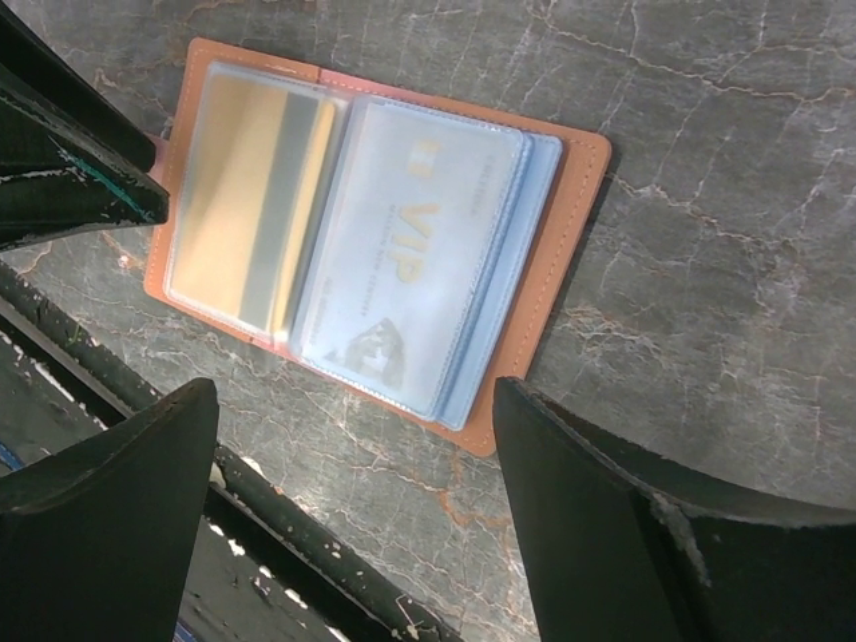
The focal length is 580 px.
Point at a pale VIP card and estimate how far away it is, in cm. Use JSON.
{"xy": [415, 213], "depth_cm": 18.4}
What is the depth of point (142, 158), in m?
0.231
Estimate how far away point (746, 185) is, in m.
0.153
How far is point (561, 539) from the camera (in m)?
0.100
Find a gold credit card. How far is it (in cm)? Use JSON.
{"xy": [265, 117], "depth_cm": 20.8}
